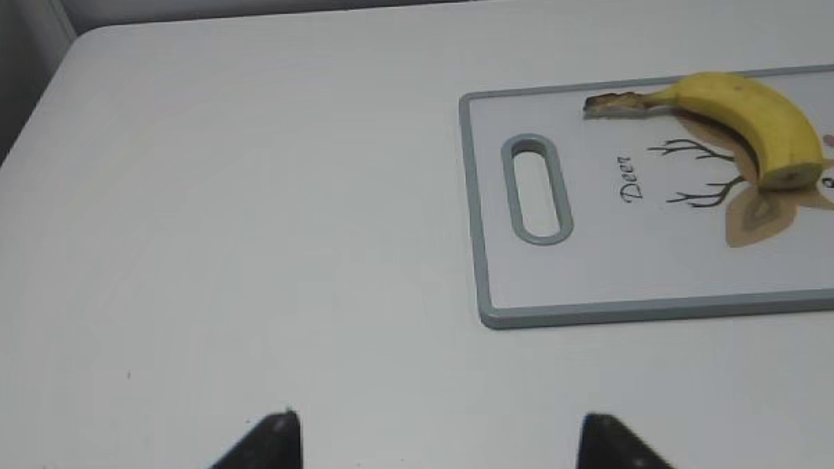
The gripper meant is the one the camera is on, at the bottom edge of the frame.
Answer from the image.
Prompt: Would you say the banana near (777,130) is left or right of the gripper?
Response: Right.

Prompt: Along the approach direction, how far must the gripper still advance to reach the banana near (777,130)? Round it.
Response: Roughly 36 cm.

